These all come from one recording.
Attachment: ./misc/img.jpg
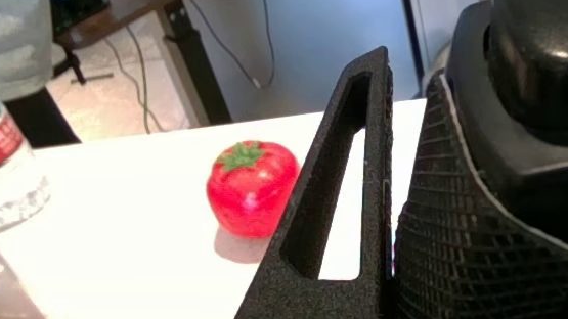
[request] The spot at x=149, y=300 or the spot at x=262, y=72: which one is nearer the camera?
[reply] It looks like the spot at x=149, y=300 is nearer.
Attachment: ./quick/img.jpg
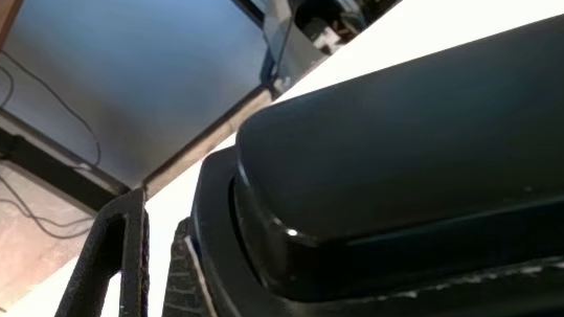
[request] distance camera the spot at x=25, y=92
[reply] Around 179 centimeters.
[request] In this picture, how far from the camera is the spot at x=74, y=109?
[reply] It's about 186 centimeters away.
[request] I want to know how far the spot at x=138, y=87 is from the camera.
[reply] Maybe 186 centimeters.
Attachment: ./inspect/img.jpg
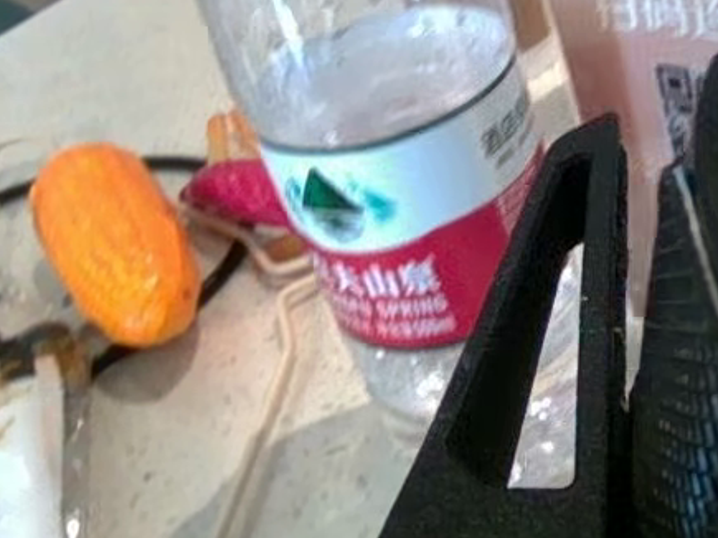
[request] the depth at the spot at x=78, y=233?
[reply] Somewhere near 42 centimeters.
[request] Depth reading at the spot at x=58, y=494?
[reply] Maybe 32 centimeters.
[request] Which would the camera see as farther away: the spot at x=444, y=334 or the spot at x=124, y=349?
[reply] The farther one is the spot at x=124, y=349.
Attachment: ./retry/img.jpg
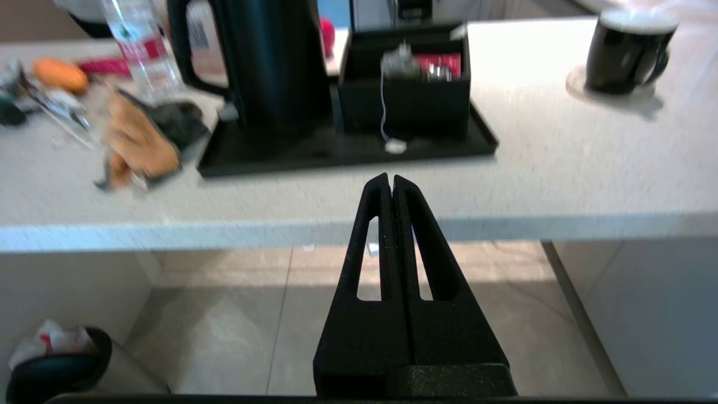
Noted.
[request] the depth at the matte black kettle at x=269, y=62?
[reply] Maybe 44 centimeters.
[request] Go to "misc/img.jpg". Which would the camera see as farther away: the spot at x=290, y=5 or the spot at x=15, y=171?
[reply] Looks like the spot at x=290, y=5.
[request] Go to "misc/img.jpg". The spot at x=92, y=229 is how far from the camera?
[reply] About 62 centimeters.
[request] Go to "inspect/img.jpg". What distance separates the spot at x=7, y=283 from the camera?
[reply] 43 centimeters, roughly.
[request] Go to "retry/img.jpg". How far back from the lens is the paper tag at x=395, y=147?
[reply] Maybe 46 centimeters.
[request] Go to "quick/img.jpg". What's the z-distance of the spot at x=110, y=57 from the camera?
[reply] That's 178 centimeters.
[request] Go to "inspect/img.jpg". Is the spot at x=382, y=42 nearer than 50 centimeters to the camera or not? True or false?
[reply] True
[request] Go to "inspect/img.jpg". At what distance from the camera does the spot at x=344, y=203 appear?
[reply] Depth: 24 centimeters.
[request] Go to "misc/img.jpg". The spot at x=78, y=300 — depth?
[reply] Depth: 56 centimeters.
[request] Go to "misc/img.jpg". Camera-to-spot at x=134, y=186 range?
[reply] I'd say 65 centimeters.
